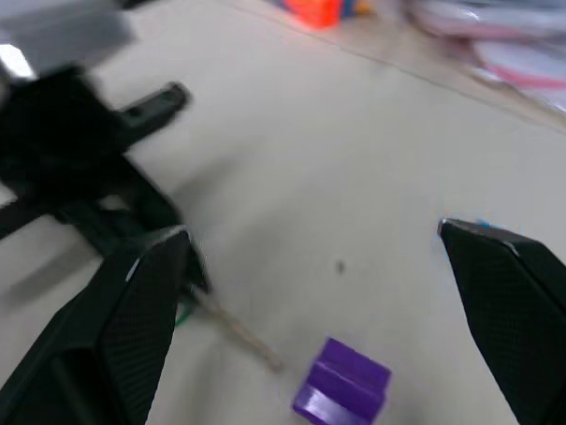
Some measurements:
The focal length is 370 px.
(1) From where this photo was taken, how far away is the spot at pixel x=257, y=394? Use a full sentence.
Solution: The depth of the spot at pixel x=257, y=394 is 0.15 m.
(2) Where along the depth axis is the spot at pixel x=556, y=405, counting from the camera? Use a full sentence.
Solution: In camera coordinates, the spot at pixel x=556, y=405 has a depth of 0.06 m.
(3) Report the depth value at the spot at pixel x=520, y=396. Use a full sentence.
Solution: The z-distance from the camera to the spot at pixel x=520, y=396 is 0.07 m.
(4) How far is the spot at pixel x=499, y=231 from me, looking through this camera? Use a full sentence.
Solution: The spot at pixel x=499, y=231 lies at roughly 0.08 m from the camera.
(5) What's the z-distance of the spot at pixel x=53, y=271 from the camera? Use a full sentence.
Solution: The distance between the lens and the spot at pixel x=53, y=271 is 0.19 m.
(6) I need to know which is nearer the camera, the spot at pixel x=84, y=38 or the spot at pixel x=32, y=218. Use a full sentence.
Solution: Of the spot at pixel x=84, y=38 and the spot at pixel x=32, y=218, the shallower in depth is the spot at pixel x=84, y=38.
